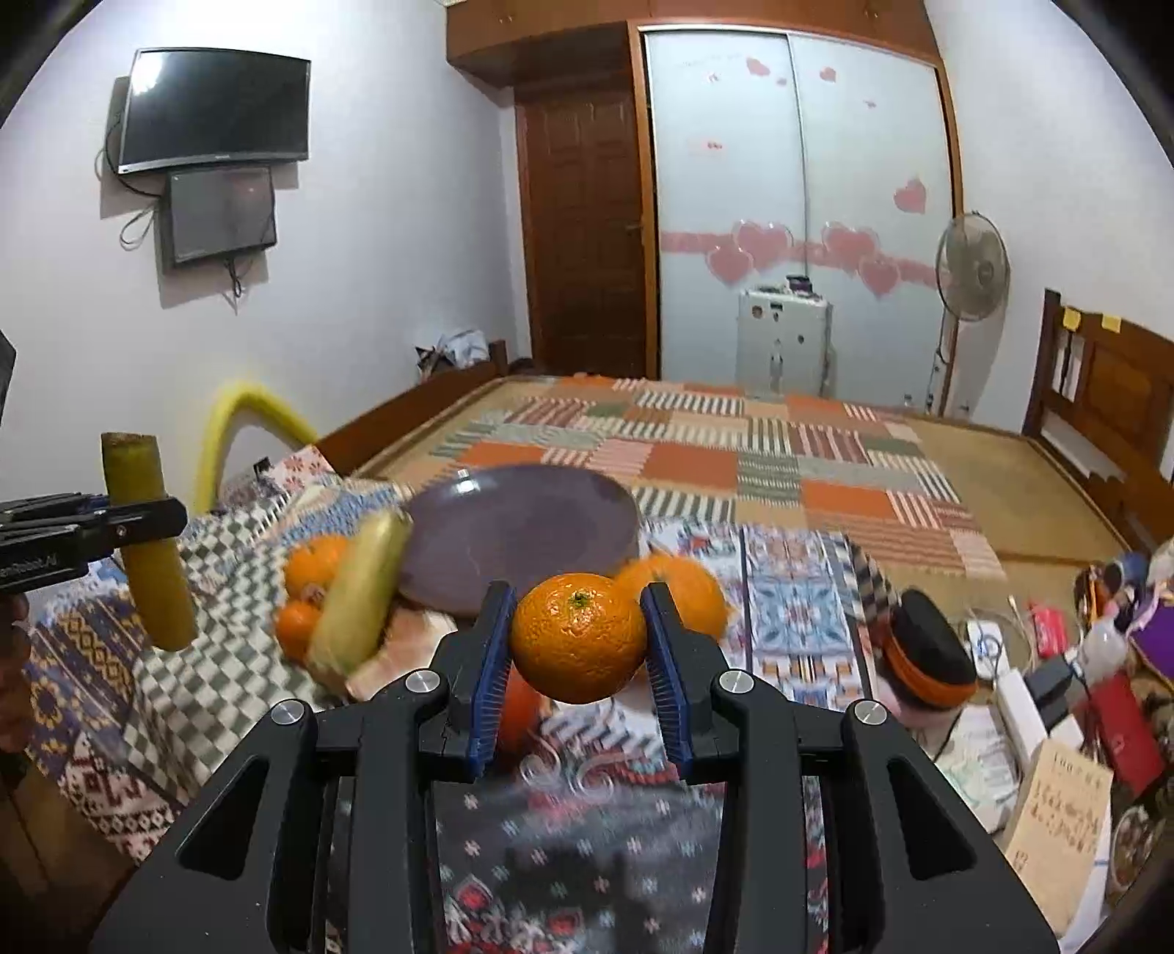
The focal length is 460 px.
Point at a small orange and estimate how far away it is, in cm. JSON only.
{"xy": [577, 634], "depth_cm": 9.7}
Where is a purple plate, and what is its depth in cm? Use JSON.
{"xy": [523, 525], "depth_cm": 35.2}
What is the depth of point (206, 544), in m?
0.359
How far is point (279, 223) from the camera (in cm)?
110.0
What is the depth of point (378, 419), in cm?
96.7
